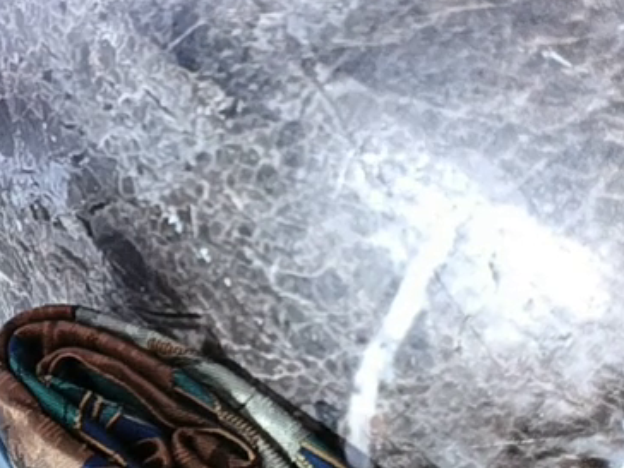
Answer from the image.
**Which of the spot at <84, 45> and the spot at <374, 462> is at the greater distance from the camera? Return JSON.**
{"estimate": "spot at <84, 45>"}

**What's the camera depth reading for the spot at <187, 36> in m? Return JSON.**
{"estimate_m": 0.082}

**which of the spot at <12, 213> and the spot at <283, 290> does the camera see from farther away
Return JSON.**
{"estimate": "spot at <12, 213>"}

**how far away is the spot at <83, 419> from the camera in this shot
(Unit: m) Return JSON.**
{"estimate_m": 0.087}

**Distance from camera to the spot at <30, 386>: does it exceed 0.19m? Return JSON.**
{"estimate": false}

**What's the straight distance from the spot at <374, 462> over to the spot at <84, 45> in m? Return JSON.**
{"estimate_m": 0.088}

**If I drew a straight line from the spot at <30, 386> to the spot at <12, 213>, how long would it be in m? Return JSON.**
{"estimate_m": 0.074}

